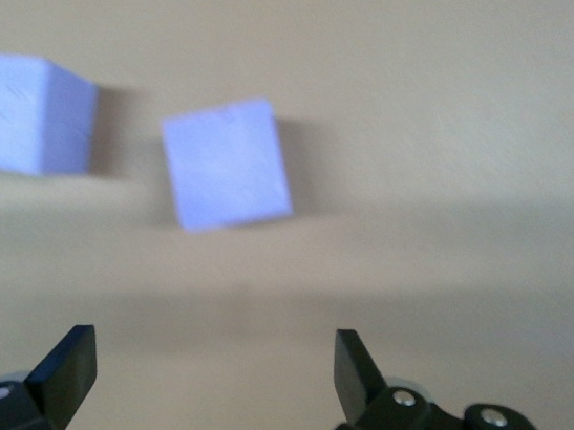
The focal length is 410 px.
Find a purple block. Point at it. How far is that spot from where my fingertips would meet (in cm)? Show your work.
Where the fingertips would meet: pixel (215, 349), depth ≈ 16.4 cm
Purple block: pixel (18, 112), depth ≈ 21.9 cm
Forward = object depth - fingertip depth = 21.9 - 16.4 = 5.5 cm
Right of the fingertips ≈ -11.1 cm
Down from the fingertips ≈ -10.7 cm
Total distance = √(forward² + right² + down²) = √(5.5² + (-11.1)² + (-10.7)²) = 16.4 cm
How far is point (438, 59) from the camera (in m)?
0.258
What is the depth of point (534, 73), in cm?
25.4
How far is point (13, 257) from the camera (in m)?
0.282
